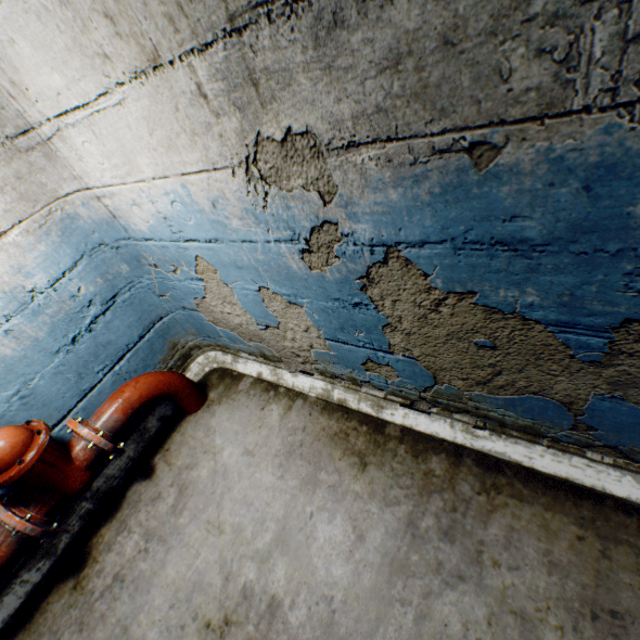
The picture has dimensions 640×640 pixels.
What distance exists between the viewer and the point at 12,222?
1.90 meters

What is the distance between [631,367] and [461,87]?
980 mm

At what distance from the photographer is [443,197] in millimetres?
958

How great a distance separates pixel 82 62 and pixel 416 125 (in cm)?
121

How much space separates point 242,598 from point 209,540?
376 millimetres

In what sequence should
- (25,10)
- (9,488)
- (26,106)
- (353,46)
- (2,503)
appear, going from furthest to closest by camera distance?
(9,488) > (2,503) > (26,106) > (25,10) > (353,46)

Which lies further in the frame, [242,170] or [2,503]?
[2,503]

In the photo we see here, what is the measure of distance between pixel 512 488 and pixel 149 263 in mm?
2450

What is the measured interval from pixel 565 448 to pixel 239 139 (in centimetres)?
184

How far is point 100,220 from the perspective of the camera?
2.13 m

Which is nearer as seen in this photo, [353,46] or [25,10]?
[353,46]

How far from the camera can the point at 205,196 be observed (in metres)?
1.47

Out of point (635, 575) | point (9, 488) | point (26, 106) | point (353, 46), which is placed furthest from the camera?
point (9, 488)

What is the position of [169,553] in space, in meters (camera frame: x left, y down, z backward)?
(0.88, 1.37, -2.03)

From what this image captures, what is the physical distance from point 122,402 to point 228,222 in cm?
149

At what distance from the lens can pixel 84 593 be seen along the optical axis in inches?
80.4

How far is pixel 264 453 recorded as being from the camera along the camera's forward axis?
226 centimetres

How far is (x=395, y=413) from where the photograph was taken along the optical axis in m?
2.04

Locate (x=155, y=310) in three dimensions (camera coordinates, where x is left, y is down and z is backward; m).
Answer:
(1.23, -0.07, -2.61)

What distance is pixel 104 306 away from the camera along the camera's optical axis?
2335 mm

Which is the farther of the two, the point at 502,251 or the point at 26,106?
the point at 26,106

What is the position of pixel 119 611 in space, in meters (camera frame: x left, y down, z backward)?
(1.10, 1.60, -1.90)

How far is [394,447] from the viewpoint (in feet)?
6.54
